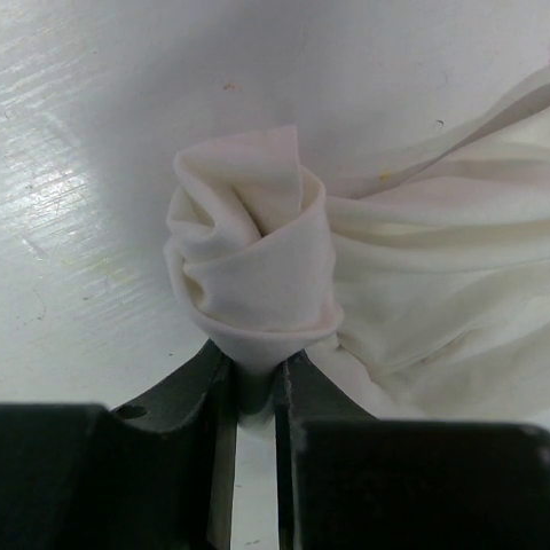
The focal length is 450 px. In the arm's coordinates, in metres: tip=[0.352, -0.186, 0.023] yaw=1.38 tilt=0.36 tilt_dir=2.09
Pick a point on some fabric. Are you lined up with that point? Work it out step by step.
Fabric: pixel (439, 292)
Going straight down, the gripper lands at: (252, 305)
Error right in the picture: about 0.074 m
Error up in the picture: about -0.006 m (measured in the arm's xy plane; from this camera angle, the point appears above the landing spot)
Picture right, in the arm's axes = (cos(yaw), sin(yaw)) = (cos(1.38), sin(1.38)) = (0.190, 0.982)
Picture up, in the arm's axes = (-sin(yaw), cos(yaw)) = (-0.982, 0.190)
Move = error right * picture right + error up * picture up = 0.074 * (0.190, 0.982) + (-0.006) * (-0.982, 0.190) = (0.020, 0.072) m
New position = tip + move = (0.352, -0.186) + (0.020, 0.072) = (0.372, -0.114) m
Distance to move = sqrt(0.020^2 + 0.072^2) = 0.075 m
Lined up (within 0.02 m)? 0.075 >= 0.02, so no
